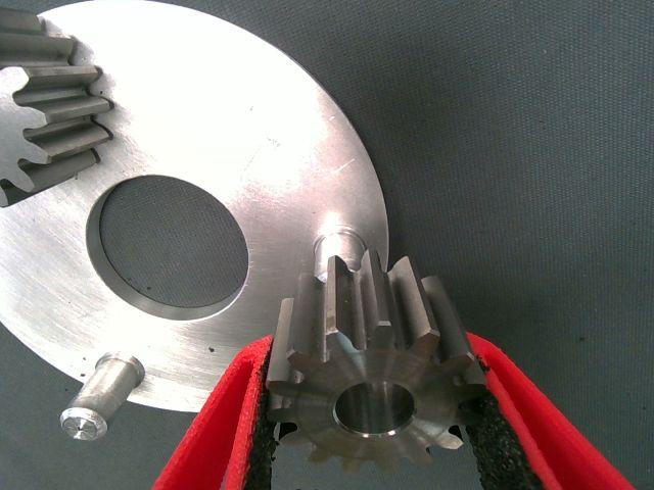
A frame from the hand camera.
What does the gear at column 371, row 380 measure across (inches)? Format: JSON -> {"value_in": 1.5}
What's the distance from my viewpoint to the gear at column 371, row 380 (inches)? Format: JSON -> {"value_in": 2.9}
